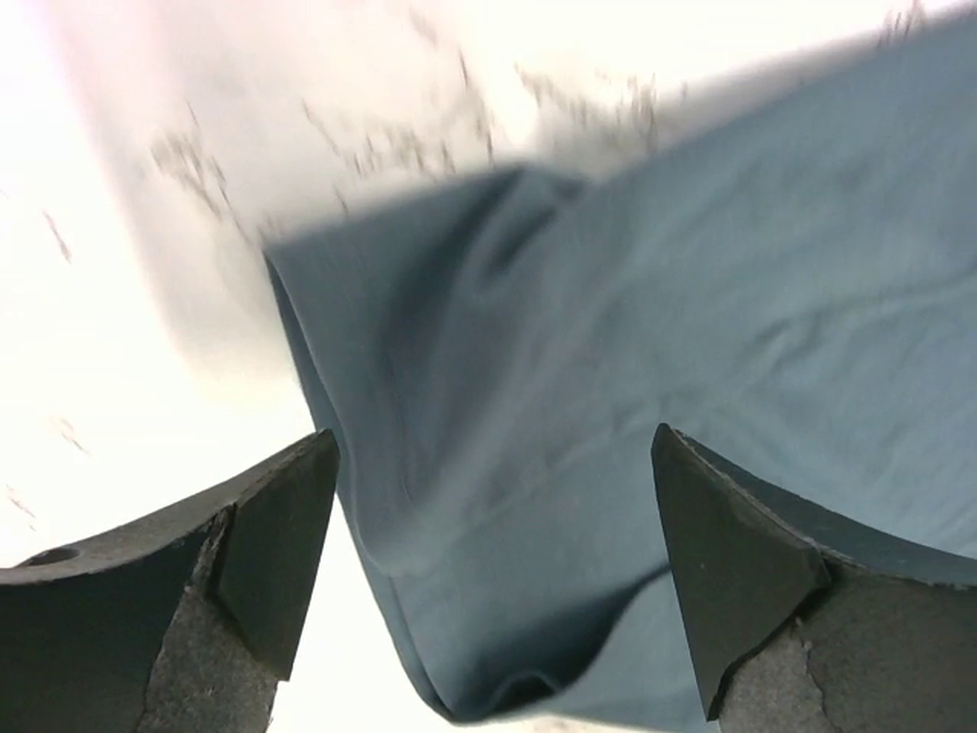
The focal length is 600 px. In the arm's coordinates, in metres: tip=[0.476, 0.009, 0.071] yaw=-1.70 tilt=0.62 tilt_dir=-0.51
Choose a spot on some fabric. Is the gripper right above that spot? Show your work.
Fabric: at (760, 290)
Spot straight below the gripper: (451, 380)
Gap right in the picture ≈ 0.121 m
Gap up in the picture ≈ 0.023 m
Picture right, in the arm's axes = (cos(yaw), sin(yaw)) = (cos(-1.70), sin(-1.70)) = (-0.129, -0.992)
Picture up, in the arm's axes = (-sin(yaw), cos(yaw)) = (0.992, -0.129)
Move = gap right × picture right + gap up × picture up = 0.121 × (-0.129, -0.992) + 0.023 × (0.992, -0.129) = (0.007, -0.123) m
Target = tip + move = (0.476, 0.009) + (0.007, -0.123) = (0.483, -0.114) m
Distance to move = √(0.007² + (-0.123)²) = 0.123 m
Lined up (within 0.02 m)? 0.123 ≥ 0.02, so no
